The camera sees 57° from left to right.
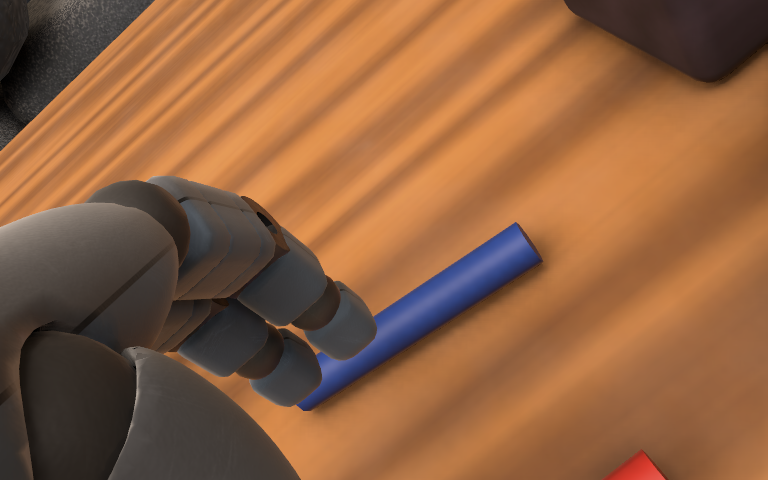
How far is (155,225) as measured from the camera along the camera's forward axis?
0.345 feet

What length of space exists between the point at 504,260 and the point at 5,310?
0.178 metres

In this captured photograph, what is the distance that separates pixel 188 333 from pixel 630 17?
0.182m

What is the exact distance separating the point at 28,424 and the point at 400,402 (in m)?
0.184

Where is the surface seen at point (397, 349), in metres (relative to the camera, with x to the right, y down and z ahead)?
(0.005, 0.038, 0.243)

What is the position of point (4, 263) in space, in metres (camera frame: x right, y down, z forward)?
(-0.040, 0.002, 0.075)

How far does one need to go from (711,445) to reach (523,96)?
160mm

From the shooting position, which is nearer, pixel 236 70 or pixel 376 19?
pixel 376 19

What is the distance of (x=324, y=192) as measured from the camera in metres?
0.335

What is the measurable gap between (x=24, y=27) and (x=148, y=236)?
1.191 meters

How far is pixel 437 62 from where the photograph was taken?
1.114ft

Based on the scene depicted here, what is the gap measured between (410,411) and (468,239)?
2.66 inches

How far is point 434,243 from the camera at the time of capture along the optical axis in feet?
0.892

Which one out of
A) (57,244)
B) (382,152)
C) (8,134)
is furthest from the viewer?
(8,134)

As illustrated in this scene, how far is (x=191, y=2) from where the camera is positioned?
61.7 cm

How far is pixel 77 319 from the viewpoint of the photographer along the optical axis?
0.077 meters

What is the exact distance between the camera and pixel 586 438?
194mm

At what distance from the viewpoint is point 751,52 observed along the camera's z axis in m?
0.227

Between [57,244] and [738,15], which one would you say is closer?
[57,244]

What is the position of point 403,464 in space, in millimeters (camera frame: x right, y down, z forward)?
(6, 72, 225)

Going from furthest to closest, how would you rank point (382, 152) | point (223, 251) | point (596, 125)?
1. point (382, 152)
2. point (596, 125)
3. point (223, 251)

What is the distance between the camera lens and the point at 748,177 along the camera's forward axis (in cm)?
20.9

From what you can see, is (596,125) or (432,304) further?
(596,125)
